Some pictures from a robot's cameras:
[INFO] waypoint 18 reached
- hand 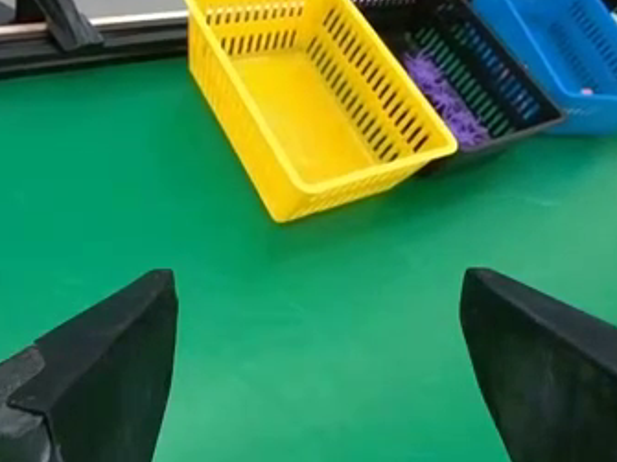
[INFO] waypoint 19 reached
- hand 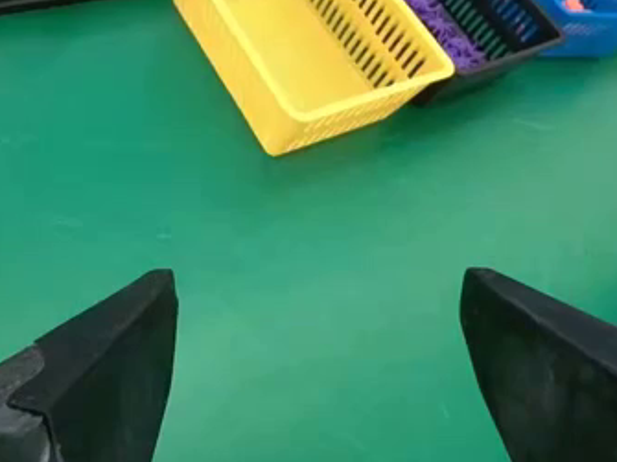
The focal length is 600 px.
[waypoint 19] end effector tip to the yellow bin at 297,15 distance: 30.2 centimeters.
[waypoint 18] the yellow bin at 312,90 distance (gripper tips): 30.1 centimeters.
